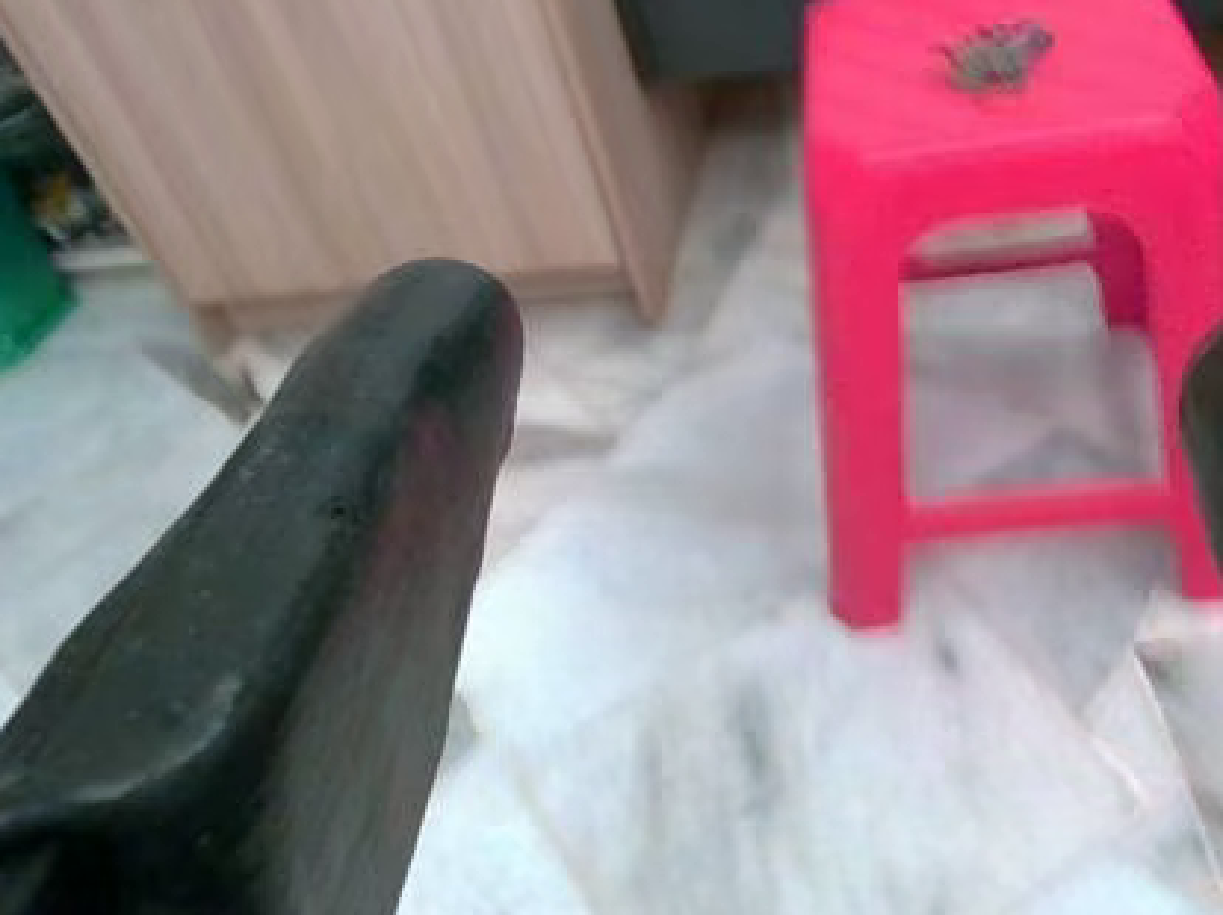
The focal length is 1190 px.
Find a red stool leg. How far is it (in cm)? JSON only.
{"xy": [858, 275], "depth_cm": 79.2}
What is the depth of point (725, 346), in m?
1.293
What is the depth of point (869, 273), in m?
0.790
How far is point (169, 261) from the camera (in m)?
1.355
